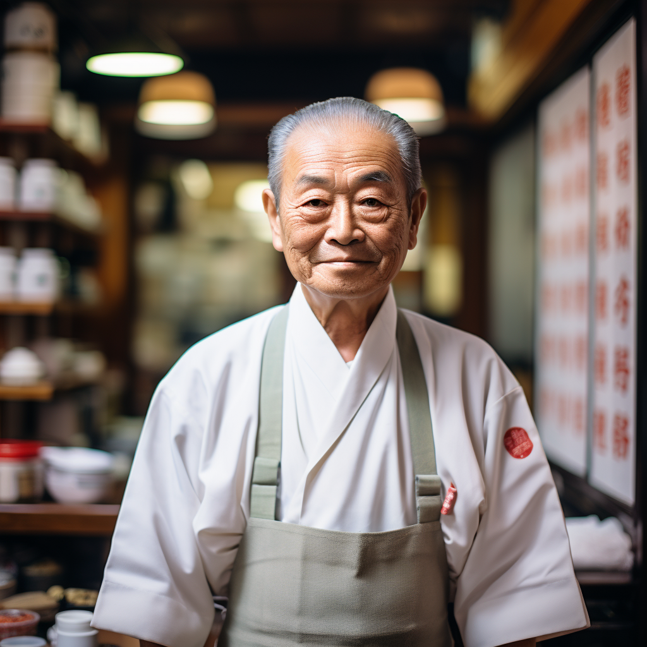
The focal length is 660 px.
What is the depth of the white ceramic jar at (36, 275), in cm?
307.2
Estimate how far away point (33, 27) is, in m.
3.088
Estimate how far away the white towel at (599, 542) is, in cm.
219.1
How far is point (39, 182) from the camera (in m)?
3.043
